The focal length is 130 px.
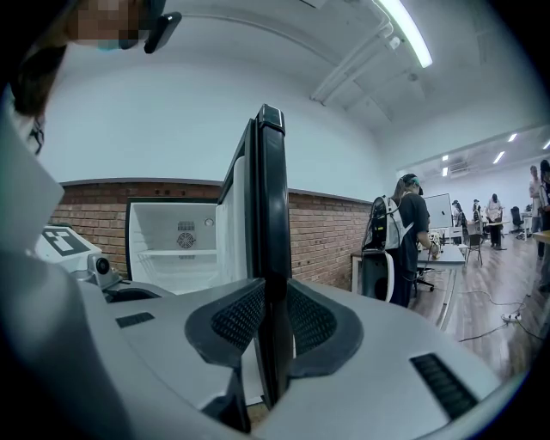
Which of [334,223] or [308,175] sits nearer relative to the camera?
[308,175]

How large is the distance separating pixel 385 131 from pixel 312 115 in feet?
6.351

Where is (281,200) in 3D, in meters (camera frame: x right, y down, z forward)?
(0.005, -0.013, 0.117)

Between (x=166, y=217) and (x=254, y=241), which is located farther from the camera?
(x=166, y=217)

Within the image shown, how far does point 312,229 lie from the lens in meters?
1.236

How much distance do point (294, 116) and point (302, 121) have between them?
11.1cm

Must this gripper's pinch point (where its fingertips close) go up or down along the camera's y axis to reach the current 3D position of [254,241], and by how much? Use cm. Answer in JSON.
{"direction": "up", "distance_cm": 3.0}

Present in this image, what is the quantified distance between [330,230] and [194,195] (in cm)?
131.1

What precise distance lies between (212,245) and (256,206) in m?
0.648

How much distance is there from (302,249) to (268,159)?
1.135 metres

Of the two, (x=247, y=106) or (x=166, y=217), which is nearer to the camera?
(x=166, y=217)

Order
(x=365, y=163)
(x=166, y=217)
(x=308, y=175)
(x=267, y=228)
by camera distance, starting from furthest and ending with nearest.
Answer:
(x=365, y=163)
(x=308, y=175)
(x=166, y=217)
(x=267, y=228)

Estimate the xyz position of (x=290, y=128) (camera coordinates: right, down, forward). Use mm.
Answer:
(148, -848, 1137)

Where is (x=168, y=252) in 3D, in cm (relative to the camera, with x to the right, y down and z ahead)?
(-55.2, 19.3, 54.8)

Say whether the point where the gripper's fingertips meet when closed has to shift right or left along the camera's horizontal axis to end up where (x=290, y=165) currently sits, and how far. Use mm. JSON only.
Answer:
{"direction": "right", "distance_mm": 129}

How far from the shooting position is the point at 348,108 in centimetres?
172.3

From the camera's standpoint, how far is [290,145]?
1106mm

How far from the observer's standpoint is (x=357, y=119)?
1.918m

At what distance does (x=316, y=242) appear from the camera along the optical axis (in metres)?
1.237

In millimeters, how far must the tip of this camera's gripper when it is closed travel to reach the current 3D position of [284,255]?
23

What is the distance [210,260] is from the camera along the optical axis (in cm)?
63.8

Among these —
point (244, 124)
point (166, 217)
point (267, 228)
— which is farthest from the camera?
point (244, 124)

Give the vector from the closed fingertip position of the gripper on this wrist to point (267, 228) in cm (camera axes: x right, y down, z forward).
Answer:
(0.0, -4.2, 0.5)

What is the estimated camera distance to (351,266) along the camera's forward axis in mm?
1406

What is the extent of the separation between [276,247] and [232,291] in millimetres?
50

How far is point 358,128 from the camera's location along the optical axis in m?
1.836

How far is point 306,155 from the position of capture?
1.169 metres
